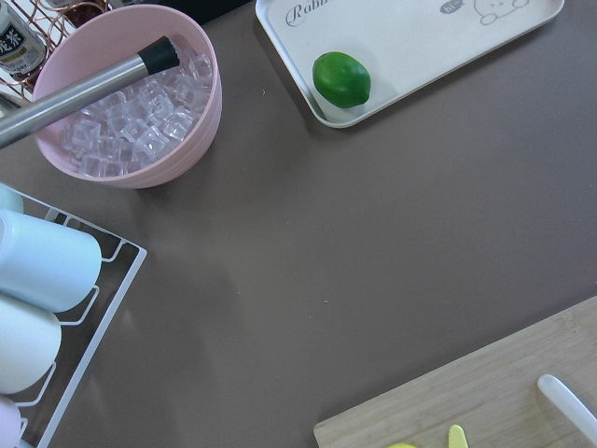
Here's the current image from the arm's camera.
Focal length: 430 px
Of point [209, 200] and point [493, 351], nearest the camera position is point [493, 351].
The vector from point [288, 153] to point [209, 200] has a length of 0.103 m.
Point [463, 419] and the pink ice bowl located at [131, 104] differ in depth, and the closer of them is point [463, 419].
